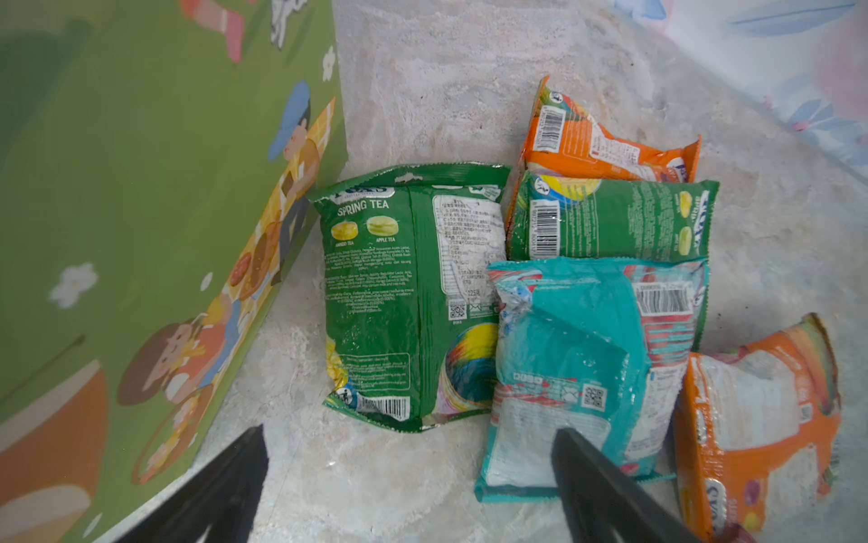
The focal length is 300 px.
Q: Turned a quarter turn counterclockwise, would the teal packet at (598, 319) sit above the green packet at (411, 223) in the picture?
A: yes
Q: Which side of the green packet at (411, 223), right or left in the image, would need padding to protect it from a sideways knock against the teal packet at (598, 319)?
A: right
